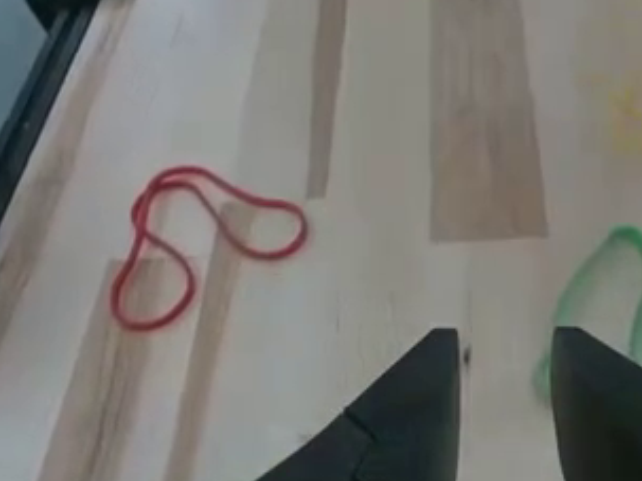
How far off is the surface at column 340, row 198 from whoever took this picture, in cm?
28.9 cm
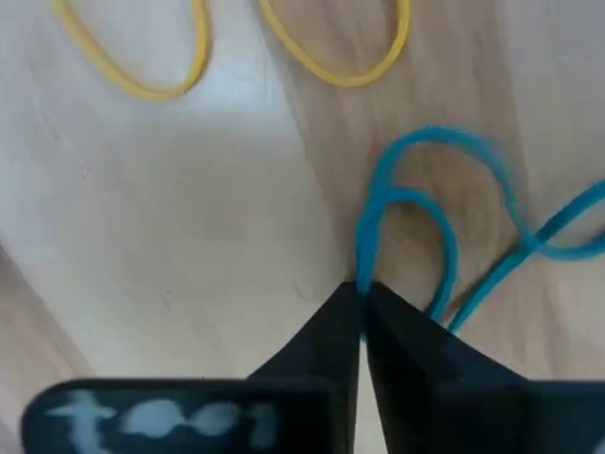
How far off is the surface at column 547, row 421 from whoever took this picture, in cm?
3.4 cm
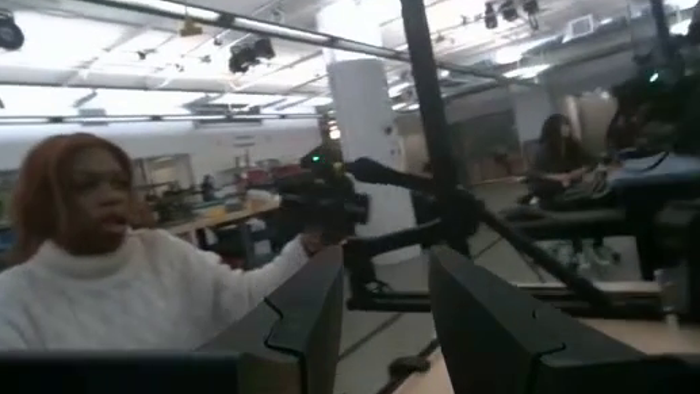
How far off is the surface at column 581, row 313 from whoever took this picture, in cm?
70.2 cm
